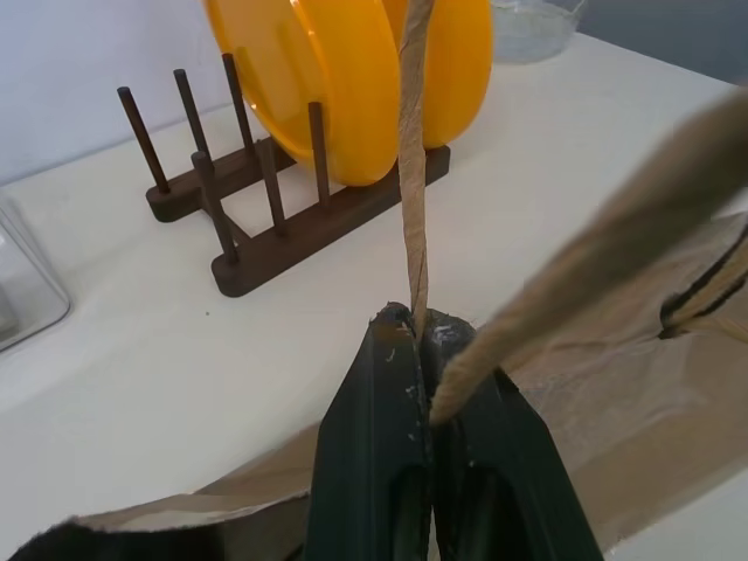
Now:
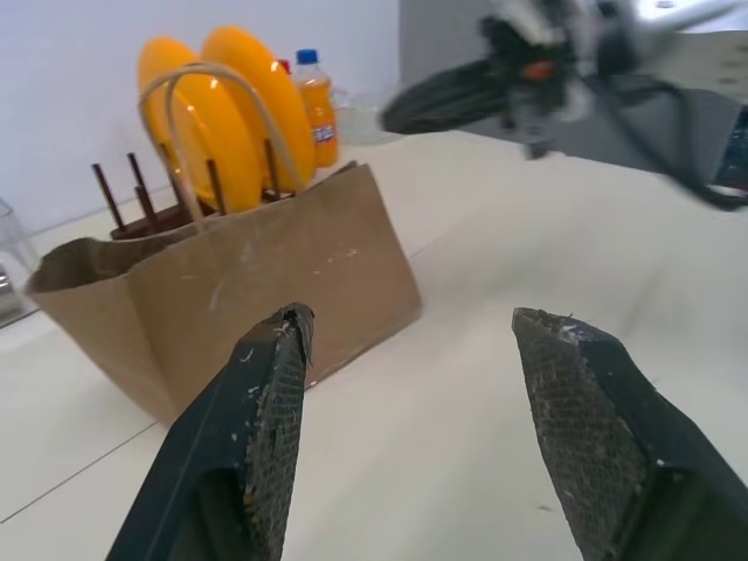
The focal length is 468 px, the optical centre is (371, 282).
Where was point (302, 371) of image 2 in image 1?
on the gripper
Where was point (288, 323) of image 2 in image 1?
on the gripper
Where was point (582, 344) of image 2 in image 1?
on the gripper
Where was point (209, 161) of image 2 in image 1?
[315, 104]
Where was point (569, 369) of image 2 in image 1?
on the gripper
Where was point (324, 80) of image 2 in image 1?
out of view
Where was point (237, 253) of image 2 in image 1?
hidden
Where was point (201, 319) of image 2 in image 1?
out of view
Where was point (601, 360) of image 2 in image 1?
on the gripper
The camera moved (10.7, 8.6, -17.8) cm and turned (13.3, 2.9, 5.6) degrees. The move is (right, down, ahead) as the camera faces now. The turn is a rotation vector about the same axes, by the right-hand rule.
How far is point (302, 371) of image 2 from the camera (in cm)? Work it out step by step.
Match in image 1: it moves with the camera, so can't triangulate
Depth by eye ≈ 9.3 cm
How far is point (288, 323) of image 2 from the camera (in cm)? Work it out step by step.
Match in image 1: it moves with the camera, so can't triangulate
Depth by eye ≈ 8.8 cm
